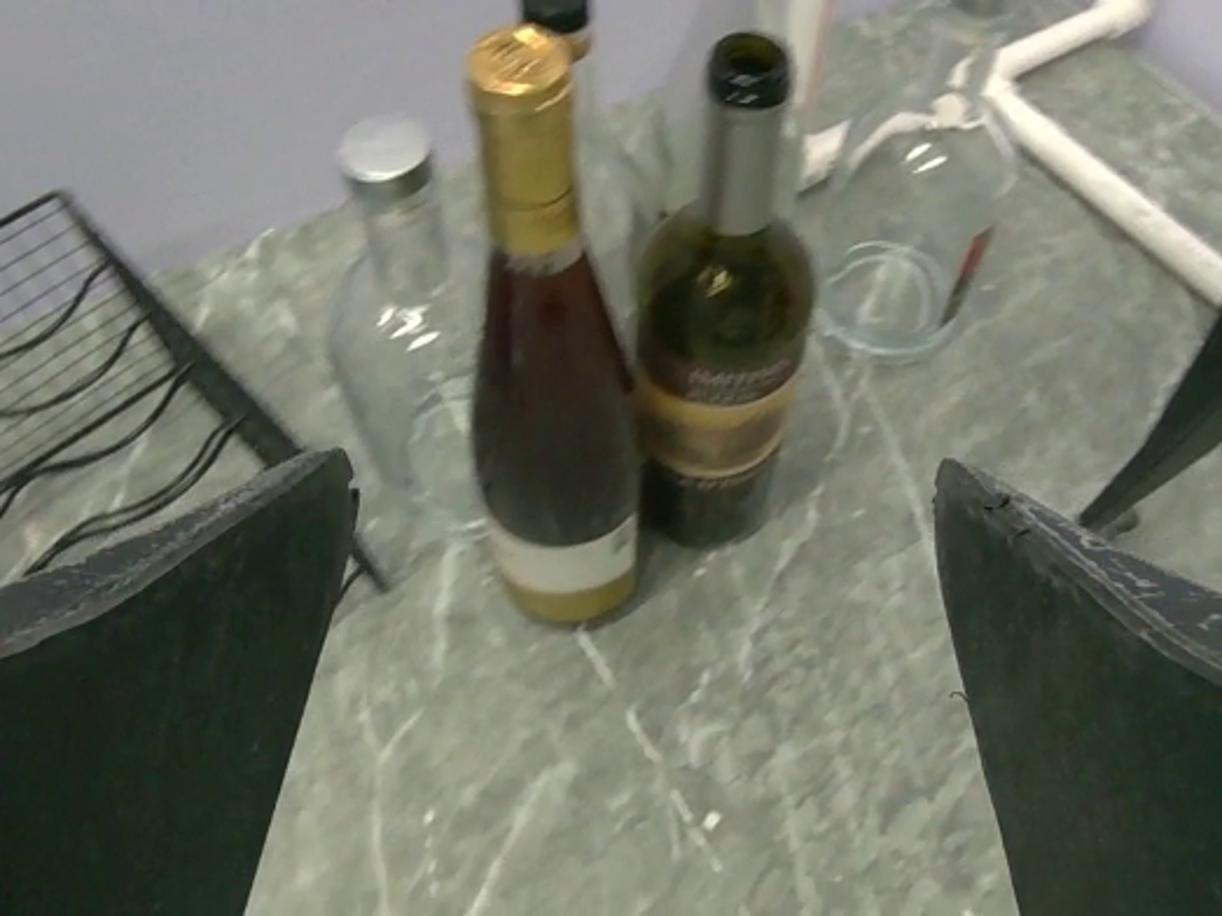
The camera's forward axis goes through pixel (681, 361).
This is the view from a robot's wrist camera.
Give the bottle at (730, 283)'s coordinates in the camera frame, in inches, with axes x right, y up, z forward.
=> (0.7, 1.2, 15.1)
